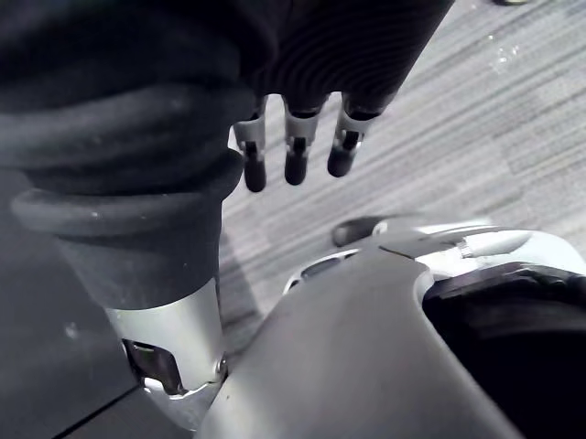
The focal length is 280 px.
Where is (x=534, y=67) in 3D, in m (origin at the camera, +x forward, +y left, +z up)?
(0.497, -0.452, 0.297)

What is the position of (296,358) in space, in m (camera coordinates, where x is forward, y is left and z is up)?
(0.100, -0.004, -0.047)

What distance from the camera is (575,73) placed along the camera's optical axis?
18.83 inches

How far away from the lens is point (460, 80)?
0.53 m

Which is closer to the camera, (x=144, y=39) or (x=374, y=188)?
(x=144, y=39)

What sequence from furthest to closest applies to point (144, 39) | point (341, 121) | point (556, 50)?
1. point (556, 50)
2. point (341, 121)
3. point (144, 39)

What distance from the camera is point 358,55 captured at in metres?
0.08

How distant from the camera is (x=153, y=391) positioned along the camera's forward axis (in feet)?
0.28

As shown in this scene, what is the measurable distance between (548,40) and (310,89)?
0.68 metres

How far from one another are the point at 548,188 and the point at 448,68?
0.29 m

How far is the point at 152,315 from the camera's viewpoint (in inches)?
2.78

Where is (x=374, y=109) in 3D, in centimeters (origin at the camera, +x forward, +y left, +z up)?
(11.7, -3.7, 5.1)

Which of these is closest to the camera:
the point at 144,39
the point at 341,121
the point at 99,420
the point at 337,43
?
the point at 144,39

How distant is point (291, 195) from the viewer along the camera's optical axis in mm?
638

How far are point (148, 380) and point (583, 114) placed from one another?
2.401ft

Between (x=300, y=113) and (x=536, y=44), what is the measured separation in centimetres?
64.9

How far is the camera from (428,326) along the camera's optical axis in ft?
0.25

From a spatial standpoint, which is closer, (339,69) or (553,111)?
(339,69)

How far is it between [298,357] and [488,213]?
1.876 feet

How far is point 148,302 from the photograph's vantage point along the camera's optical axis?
69 mm

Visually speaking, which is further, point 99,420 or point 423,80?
point 423,80

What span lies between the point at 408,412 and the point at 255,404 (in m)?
0.05

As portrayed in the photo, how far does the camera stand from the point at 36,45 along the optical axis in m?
0.03
